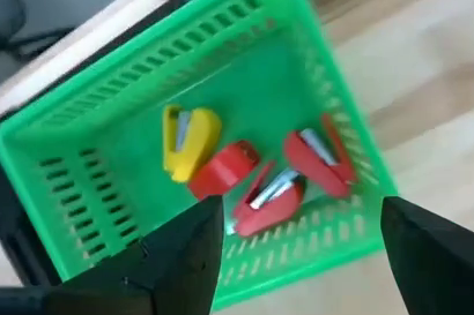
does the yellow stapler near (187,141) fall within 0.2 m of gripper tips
Yep
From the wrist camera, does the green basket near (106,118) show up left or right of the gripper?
left
